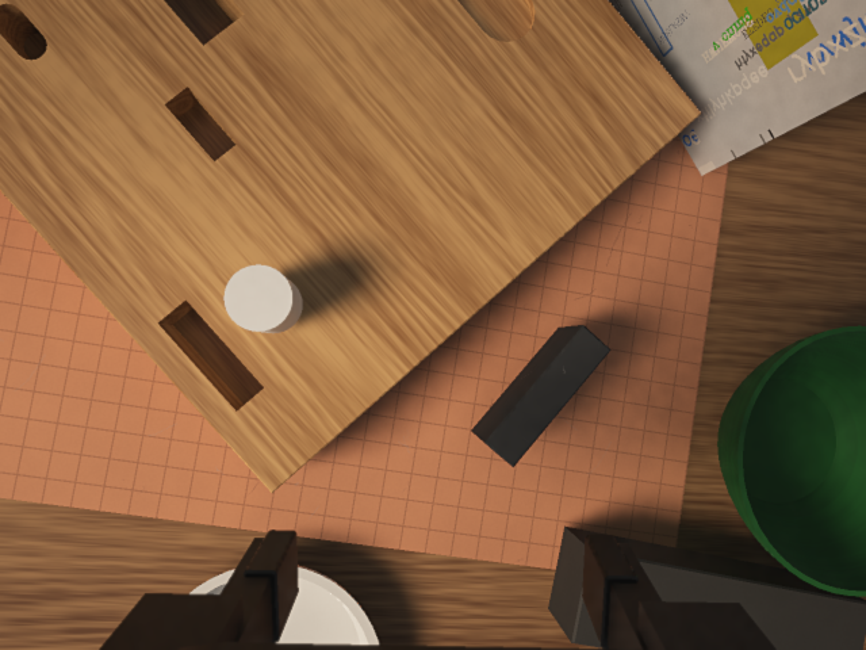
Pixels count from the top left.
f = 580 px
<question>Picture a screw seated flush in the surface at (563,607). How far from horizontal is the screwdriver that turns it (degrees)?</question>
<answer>0 deg</answer>
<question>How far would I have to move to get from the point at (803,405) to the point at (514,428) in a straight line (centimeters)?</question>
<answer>13.3 cm</answer>
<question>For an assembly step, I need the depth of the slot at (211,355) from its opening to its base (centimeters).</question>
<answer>1.5 cm</answer>
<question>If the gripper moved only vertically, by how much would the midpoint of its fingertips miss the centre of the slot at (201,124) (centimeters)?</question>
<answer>14.9 cm</answer>
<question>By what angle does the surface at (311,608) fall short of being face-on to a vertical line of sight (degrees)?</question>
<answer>0 deg</answer>
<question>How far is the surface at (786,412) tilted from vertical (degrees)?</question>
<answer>90 deg</answer>
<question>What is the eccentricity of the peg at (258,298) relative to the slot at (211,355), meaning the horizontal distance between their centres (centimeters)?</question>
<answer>2.6 cm</answer>
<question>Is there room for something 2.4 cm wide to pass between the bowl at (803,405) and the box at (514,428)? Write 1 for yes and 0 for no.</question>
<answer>1</answer>
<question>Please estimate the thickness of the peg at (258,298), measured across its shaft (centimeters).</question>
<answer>2.0 cm</answer>
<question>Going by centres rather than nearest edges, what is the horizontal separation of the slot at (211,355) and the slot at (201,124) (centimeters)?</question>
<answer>7.8 cm</answer>
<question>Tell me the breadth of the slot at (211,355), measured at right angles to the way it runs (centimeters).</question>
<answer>1.2 cm</answer>
